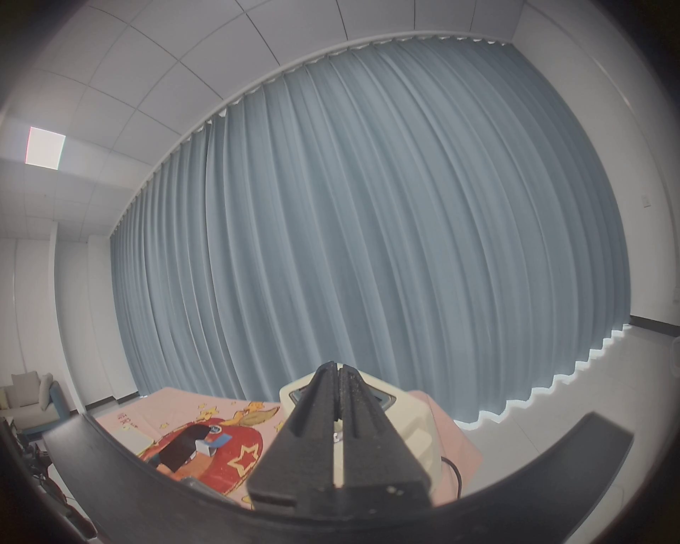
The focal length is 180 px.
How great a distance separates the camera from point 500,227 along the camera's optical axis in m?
0.739

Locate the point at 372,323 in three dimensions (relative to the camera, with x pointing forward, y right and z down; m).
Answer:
(0.904, 0.161, 0.257)

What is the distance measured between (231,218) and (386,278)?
40.32 inches

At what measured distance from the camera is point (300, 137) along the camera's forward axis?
0.964 m

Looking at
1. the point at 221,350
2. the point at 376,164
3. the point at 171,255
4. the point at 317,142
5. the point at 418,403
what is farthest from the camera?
the point at 171,255

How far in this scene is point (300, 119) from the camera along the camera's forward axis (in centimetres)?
98.6

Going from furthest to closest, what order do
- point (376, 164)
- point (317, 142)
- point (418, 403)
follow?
point (317, 142) > point (376, 164) > point (418, 403)

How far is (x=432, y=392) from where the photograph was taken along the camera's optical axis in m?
0.831

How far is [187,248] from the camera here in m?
1.199

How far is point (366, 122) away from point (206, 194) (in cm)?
119.4

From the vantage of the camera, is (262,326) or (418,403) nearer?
(418,403)

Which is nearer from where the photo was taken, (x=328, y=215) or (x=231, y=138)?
(x=328, y=215)

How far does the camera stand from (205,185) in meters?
1.153

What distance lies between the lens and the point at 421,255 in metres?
0.854

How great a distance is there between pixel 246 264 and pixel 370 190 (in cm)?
85.0

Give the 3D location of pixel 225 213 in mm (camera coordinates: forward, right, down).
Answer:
(1130, -805, -413)

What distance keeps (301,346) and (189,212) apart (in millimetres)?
1362

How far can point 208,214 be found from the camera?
1097 mm

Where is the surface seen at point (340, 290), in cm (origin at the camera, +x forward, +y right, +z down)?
(91.1, 0.2, 9.0)

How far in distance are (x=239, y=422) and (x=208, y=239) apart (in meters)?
1.139

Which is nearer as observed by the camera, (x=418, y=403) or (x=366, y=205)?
(x=418, y=403)

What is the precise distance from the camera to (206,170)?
113.5 cm

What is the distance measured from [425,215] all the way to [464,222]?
20.7cm
